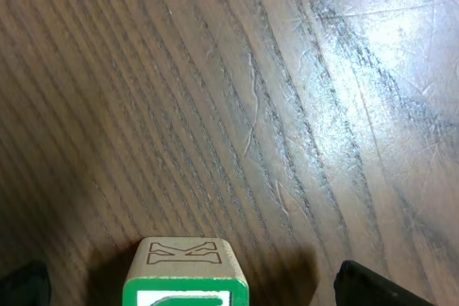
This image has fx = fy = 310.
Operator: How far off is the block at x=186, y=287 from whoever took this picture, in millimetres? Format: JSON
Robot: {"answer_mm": 72}
